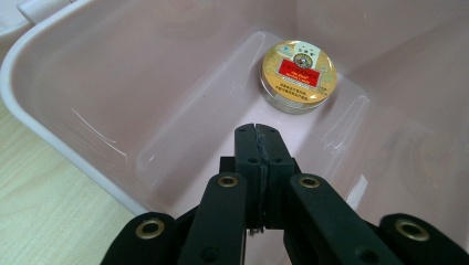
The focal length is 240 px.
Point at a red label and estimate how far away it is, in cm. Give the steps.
Position in the image: (306, 75)
Edge pixels: (280, 65), (318, 80)
Apparent size = sqrt((318 - 280)^2 + (80 - 65)^2) = 41 px
Actual size: about 3.6 cm
Depth = focal length * actual size / apparent size = 240 * 3.6 / 41 = 21.1 cm
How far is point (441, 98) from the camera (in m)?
0.202
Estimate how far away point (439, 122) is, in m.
0.218
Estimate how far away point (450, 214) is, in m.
0.202
